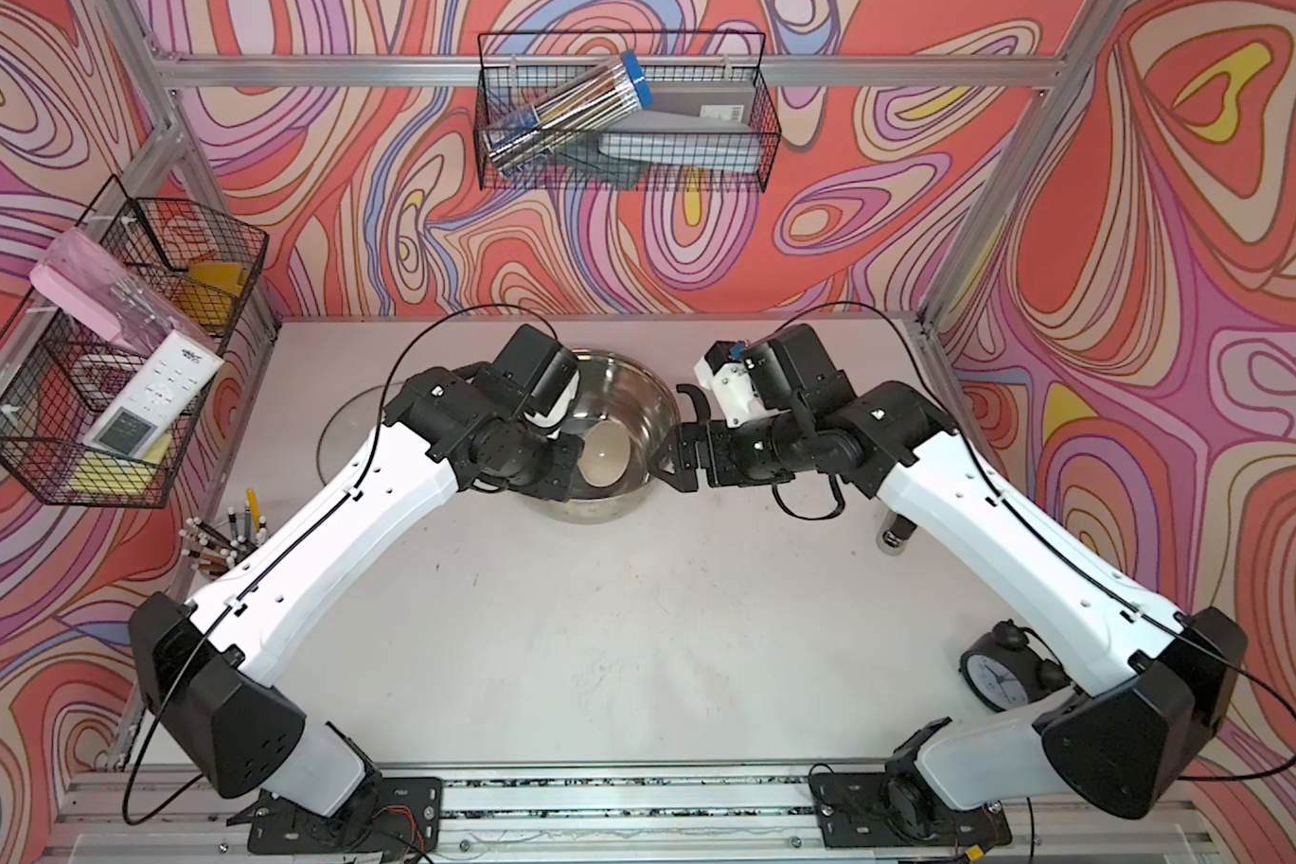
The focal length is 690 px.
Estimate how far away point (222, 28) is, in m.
0.881
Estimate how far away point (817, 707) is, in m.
0.821
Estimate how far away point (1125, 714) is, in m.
0.402
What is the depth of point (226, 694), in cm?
39.0
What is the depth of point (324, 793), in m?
0.604
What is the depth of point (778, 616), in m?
0.899
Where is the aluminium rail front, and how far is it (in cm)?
(723, 846), 74.1 cm
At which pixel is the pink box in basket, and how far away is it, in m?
(86, 275), 0.685 m
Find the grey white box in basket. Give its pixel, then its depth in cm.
(707, 124), 90.0 cm
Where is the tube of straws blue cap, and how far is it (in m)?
(618, 90), 0.788 m
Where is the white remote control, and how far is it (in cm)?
(168, 379), 69.3 cm
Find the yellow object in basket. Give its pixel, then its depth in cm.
(208, 289), 79.2 cm
